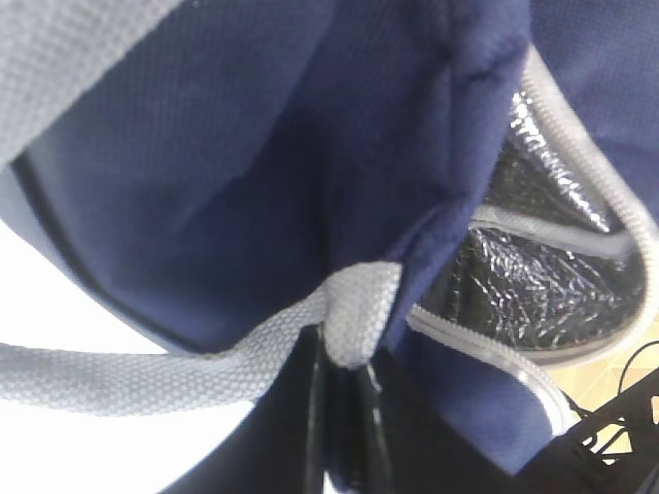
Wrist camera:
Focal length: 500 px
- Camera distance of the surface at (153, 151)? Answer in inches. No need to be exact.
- 5 in.
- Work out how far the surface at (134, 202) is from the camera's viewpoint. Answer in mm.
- 128 mm.
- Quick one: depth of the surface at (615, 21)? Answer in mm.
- 129 mm.
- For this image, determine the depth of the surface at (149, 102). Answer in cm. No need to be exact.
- 12 cm.
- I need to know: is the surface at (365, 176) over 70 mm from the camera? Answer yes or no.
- Yes.
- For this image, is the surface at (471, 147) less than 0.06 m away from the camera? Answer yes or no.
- No.
